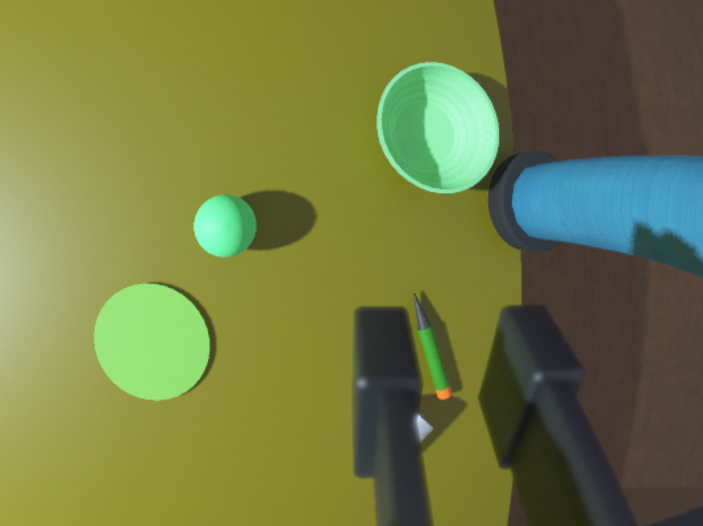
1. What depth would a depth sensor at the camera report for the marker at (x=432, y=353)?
34.7 cm.
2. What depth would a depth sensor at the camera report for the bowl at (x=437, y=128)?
33.9 cm.
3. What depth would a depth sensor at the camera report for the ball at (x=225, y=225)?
26.8 cm.
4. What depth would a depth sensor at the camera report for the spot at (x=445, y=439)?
37.4 cm.
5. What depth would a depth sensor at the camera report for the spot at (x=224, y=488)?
32.6 cm.
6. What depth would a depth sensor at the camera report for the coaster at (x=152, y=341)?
29.9 cm.
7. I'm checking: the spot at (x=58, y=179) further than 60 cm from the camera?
No.
